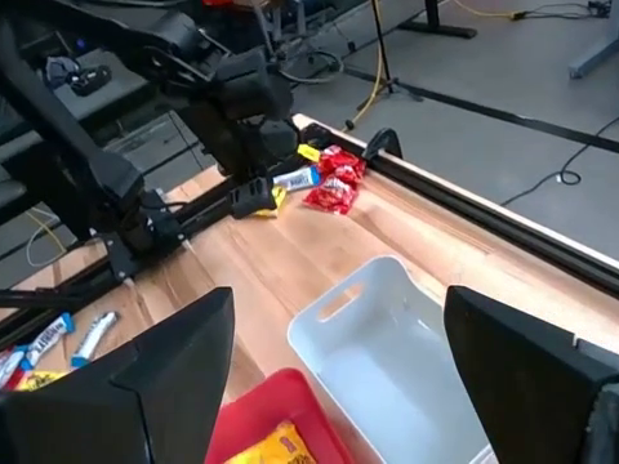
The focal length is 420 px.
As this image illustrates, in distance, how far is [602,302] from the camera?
411 mm

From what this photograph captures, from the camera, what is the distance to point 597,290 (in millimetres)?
422

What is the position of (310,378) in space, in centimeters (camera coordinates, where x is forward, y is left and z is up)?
(37.2, -0.1, -13.1)

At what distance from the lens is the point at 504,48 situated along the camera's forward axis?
267.2 cm

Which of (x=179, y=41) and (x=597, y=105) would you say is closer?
(x=179, y=41)

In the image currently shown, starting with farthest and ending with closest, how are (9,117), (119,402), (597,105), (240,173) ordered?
(597,105), (9,117), (240,173), (119,402)

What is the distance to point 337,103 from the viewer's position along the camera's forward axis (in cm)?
280.9

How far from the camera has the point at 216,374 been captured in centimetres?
8.8

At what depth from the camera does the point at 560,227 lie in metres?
1.543

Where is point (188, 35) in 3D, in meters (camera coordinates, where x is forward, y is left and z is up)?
(0.428, 0.124, 0.203)

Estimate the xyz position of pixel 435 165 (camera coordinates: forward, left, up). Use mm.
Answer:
(2023, -607, 320)

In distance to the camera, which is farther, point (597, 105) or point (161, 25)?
point (597, 105)

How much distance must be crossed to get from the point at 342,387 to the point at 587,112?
2.125 metres

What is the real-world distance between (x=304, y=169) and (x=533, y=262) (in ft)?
1.243

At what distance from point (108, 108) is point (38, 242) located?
216.0 cm

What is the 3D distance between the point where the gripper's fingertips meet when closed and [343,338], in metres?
0.361

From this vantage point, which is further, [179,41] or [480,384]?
[179,41]

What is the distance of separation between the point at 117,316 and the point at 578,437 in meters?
0.647

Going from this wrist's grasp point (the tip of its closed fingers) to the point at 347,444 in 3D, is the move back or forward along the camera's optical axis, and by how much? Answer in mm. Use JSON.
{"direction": "forward", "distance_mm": 242}

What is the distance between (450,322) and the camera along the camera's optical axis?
0.103 m

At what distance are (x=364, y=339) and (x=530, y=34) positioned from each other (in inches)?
117.47

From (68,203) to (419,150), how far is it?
1665 mm

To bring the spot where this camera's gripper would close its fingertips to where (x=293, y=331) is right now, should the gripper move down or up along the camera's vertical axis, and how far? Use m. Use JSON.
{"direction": "down", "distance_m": 0.078}

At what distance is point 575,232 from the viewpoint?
1.503m

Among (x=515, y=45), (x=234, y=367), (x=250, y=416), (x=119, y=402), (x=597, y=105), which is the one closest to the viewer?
(x=119, y=402)

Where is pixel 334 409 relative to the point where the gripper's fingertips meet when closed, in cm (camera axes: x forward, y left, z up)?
(23.8, -1.1, -12.9)

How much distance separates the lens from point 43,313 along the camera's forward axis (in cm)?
64.7
